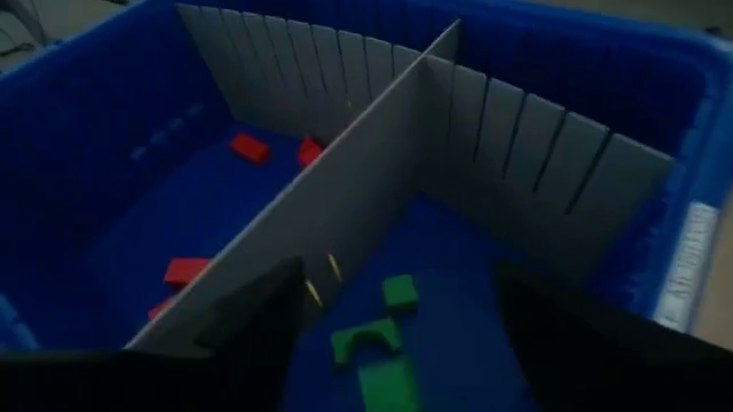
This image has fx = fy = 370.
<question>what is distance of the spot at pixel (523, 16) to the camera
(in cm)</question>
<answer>Its depth is about 30.8 cm.</answer>
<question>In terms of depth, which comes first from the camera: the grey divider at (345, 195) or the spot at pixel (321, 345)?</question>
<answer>The grey divider at (345, 195), by the look of it.</answer>
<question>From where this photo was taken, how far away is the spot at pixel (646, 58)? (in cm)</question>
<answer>26.7 cm, roughly.</answer>
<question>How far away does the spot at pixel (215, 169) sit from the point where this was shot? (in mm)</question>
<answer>I'd say 526 mm.</answer>
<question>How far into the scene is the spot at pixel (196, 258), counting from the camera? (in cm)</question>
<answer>Estimated at 44.6 cm.</answer>
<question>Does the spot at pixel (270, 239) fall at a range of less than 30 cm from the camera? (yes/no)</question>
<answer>yes</answer>
